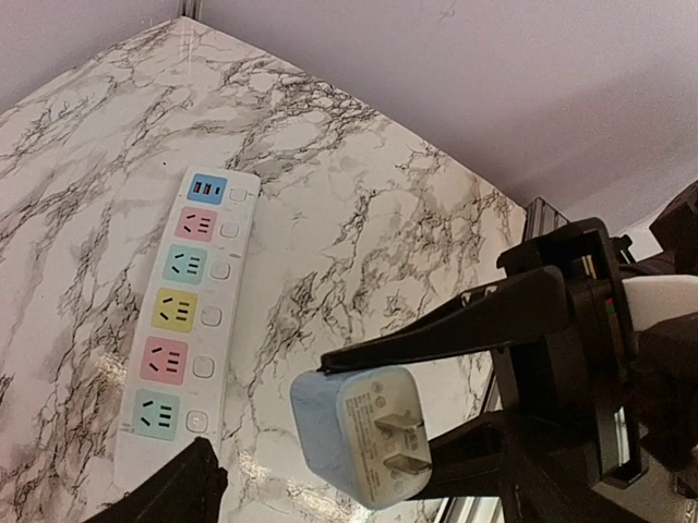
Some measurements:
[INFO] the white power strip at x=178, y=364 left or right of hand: Left.
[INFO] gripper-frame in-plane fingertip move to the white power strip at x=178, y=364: Left by 13.4 cm, then down by 8.1 cm.
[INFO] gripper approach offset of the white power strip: 13.3 cm.
